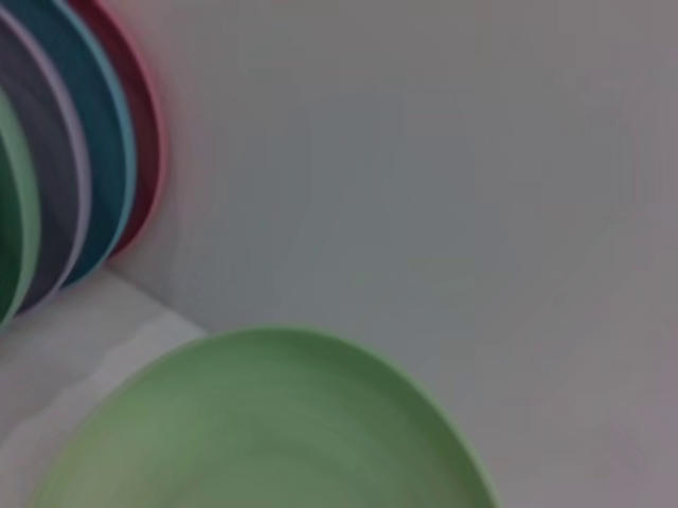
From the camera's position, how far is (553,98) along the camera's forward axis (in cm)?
30.4

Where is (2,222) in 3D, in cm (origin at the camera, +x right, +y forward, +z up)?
(-16.5, 31.2, 1.6)

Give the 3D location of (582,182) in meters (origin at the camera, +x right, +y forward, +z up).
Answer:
(0.115, 0.314, 0.036)

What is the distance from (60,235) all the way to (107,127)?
0.064 metres

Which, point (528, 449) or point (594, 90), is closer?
point (594, 90)

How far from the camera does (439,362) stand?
0.386 m

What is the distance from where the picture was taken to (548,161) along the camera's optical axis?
31.6 centimetres

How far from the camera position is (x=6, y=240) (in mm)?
317

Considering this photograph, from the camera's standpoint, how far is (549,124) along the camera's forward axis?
30.9cm

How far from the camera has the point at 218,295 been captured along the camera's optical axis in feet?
1.437

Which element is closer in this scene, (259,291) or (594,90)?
(594,90)

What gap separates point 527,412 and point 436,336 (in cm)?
6.7

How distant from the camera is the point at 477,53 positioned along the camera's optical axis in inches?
12.24

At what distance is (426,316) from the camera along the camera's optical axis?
0.378 metres

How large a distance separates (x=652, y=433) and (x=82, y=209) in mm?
328

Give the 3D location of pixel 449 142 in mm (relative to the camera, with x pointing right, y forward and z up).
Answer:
(53, 332, 59)

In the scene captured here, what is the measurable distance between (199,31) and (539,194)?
20.7 cm

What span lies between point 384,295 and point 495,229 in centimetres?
8.1

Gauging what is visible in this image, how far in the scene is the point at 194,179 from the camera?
407 mm

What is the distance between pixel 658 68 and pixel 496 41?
72 mm
